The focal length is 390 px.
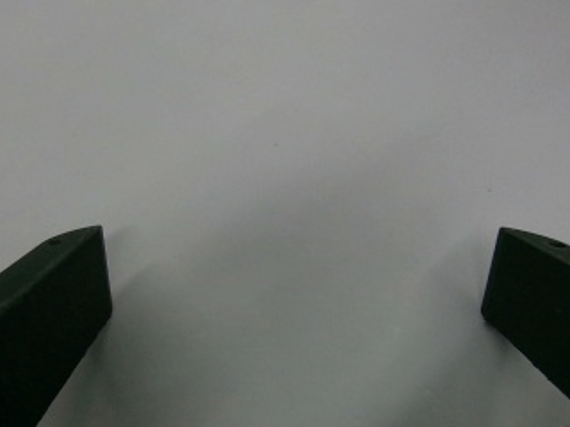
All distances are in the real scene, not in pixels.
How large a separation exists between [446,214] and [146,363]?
3.54 inches

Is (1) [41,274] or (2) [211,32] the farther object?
(2) [211,32]

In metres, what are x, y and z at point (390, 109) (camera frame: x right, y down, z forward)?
(0.035, -0.034, 0.130)

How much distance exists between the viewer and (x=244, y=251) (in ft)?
0.346

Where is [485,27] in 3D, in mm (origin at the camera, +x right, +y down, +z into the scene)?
(75, -70, 150)

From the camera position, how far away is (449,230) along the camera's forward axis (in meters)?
0.111

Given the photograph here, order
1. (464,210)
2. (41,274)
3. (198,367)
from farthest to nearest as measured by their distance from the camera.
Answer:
(464,210) → (198,367) → (41,274)

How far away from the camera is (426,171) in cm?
11.9

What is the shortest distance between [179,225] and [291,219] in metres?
0.032

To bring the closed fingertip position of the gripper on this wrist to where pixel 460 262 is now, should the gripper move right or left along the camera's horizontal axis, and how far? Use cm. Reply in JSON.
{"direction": "right", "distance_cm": 4.4}

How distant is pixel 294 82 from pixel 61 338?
0.105m

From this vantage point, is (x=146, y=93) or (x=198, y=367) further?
(x=146, y=93)

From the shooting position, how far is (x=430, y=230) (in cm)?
11.1

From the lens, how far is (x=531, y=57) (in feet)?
0.470

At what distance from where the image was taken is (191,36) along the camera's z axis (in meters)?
0.142

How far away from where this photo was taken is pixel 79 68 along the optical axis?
5.23 inches

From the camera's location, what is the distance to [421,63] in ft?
0.459

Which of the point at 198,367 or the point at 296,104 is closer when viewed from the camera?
the point at 198,367

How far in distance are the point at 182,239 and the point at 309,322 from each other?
0.041 m

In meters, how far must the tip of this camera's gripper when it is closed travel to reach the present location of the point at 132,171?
0.053

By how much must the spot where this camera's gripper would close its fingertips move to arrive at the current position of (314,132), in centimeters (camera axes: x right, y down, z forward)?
(0.6, -3.3, 1.0)

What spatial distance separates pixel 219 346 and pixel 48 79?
4.33 inches

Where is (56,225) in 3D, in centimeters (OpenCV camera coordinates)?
(-6.5, 0.3, 10.6)

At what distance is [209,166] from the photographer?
117 mm

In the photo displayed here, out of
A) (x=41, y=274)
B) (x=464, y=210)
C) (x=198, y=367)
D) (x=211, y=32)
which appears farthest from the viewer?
(x=211, y=32)

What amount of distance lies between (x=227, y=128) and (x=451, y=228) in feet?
0.241

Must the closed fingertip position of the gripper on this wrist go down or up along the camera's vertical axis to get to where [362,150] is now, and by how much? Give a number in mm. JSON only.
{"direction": "up", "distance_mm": 27}
